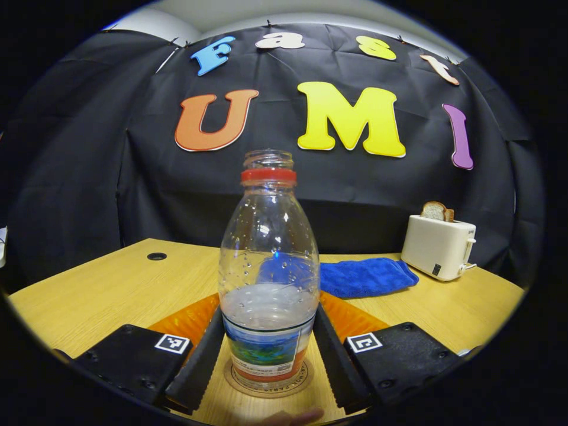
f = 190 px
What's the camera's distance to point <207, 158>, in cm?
About 49.7 centimetres.

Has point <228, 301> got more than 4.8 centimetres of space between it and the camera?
Yes.

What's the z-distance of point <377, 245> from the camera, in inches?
About 19.9 inches.

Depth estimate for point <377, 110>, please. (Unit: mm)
About 454 millimetres.

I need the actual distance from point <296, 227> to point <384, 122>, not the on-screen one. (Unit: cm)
About 57.2 centimetres.

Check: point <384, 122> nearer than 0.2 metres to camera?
No.

